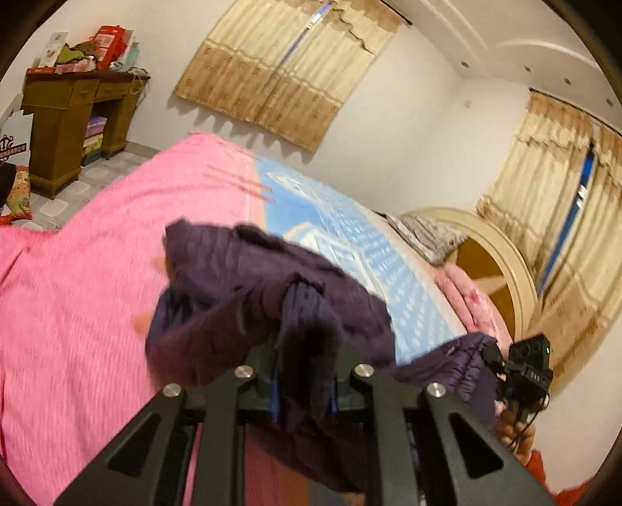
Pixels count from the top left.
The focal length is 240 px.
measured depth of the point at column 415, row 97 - 1828 mm
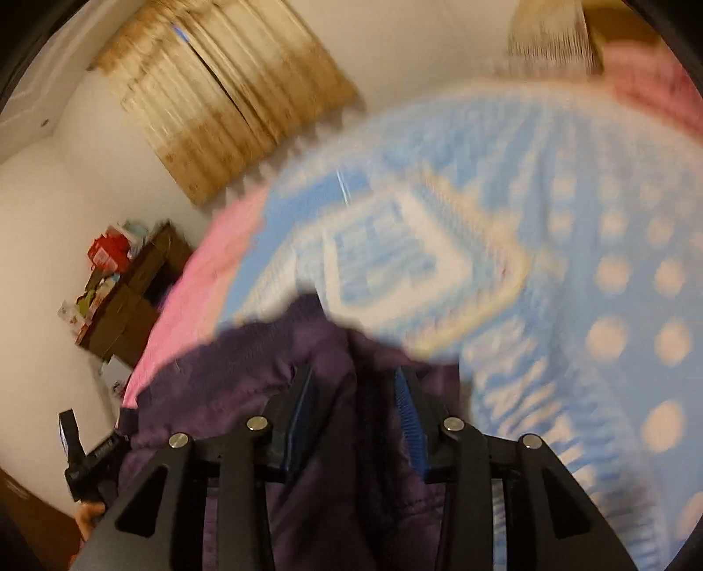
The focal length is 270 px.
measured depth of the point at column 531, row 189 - 240 mm
